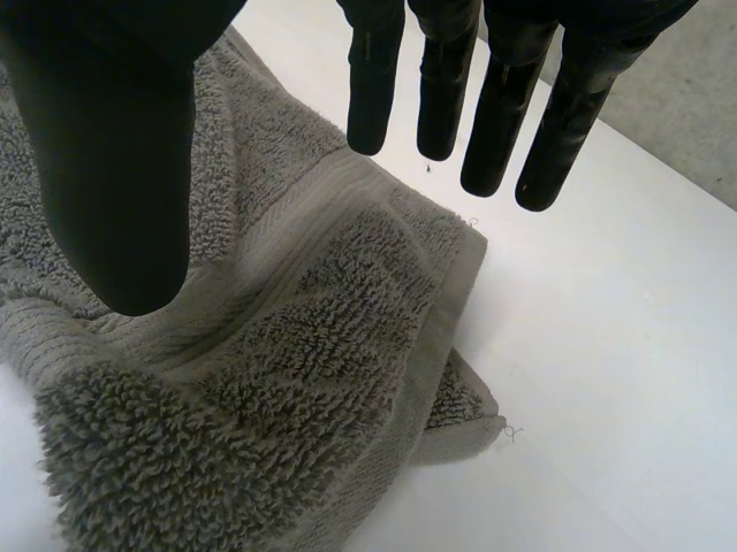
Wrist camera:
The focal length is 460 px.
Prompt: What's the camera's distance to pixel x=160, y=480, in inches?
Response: 3.1

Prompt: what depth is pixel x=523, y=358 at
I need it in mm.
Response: 215

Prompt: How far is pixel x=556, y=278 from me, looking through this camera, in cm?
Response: 27.1

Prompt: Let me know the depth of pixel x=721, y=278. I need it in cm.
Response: 36.7

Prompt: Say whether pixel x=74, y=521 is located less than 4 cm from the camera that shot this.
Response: No

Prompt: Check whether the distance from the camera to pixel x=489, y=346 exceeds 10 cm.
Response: Yes

